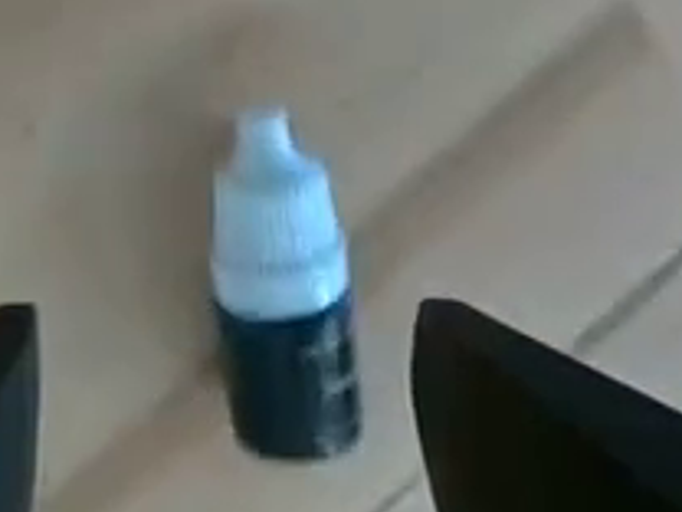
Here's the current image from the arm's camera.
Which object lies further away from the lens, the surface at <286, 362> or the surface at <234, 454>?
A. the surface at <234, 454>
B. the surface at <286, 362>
A.
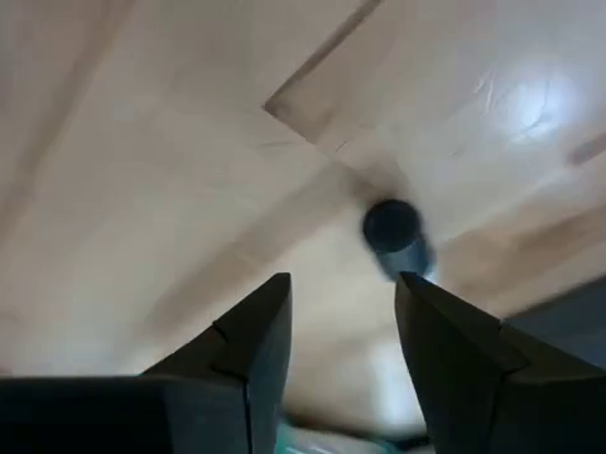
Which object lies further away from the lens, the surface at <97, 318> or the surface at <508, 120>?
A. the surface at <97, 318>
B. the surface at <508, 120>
A.
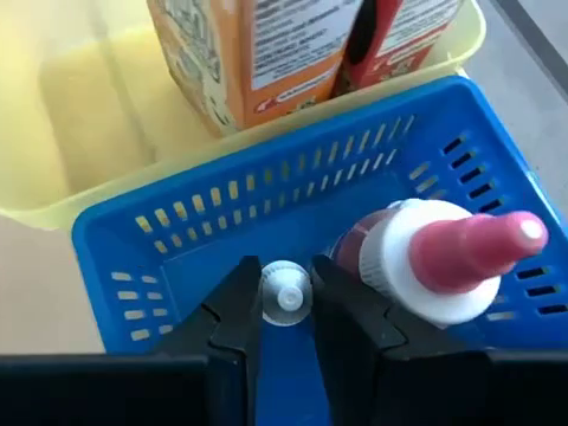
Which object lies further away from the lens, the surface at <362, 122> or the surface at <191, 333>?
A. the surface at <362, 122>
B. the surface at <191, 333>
A.
